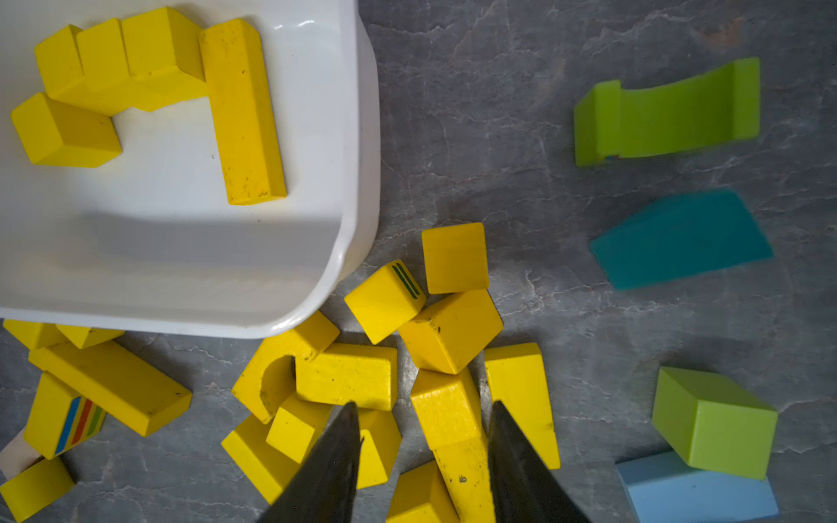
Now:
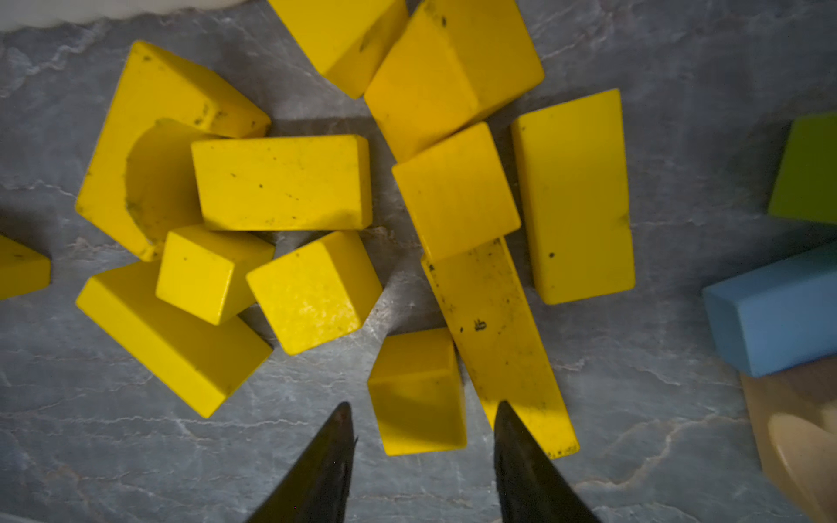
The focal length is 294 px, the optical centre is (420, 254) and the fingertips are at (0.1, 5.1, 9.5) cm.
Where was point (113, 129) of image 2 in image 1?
[260, 356]
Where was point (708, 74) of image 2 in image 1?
[603, 335]
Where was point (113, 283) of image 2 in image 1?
[243, 434]
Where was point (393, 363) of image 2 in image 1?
[405, 502]
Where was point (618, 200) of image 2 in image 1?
[544, 415]
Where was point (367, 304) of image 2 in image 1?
[392, 459]
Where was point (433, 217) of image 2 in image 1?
[431, 426]
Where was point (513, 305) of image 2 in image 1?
[483, 469]
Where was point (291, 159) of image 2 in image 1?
[352, 367]
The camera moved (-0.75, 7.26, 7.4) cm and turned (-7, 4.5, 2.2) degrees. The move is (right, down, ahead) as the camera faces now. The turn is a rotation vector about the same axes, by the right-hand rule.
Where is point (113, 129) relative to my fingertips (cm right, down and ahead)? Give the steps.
Same point in image 1: (260, 356)
Lens distortion: small, but non-square pixels can throw off triangulation
Estimated depth ≈ 9.0 cm
Right of the camera ≈ -9.4 cm
Down from the camera ≈ -3.6 cm
From the fingertips = (right, down, depth) − fingertips = (-9.4, -3.6, 9.0) − (0.1, 5.1, 9.5) = (-9.5, -8.7, -0.5) cm
Is that point where the fingertips would close? no
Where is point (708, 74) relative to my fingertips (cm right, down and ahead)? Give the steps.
Same point in image 1: (603, 335)
Lens distortion: small, but non-square pixels can throw off triangulation
Estimated depth ≈ 9.7 cm
Right of the camera ≈ 9.5 cm
Down from the camera ≈ -5.5 cm
From the fingertips = (right, down, depth) − fingertips = (9.5, -5.5, 9.7) − (0.1, 5.1, 9.5) = (9.4, -10.6, 0.2) cm
Is that point where the fingertips would close? no
